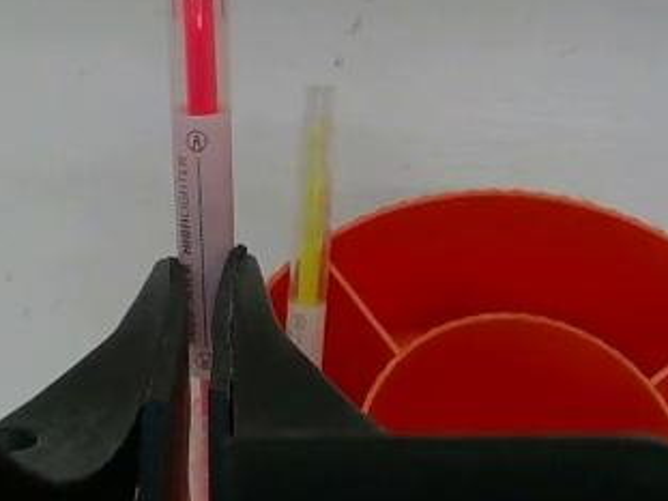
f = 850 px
Operator: Point (140,493) is how far from the camera? A rough figure will do.
Robot: 62 millimetres
Operator: Work out whether point (477,44) or point (585,327) is the more distant one.
Robot: point (477,44)
Operator: Depth to point (59,362), please. A rough figure will do.
Robot: 315 millimetres
Operator: distance from point (477,44) to point (460,418)? A rough figure will do.
Robot: 218 millimetres
Operator: Can you tell how far point (460,418) is from the camera? A rough figure will do.
Robot: 186 millimetres
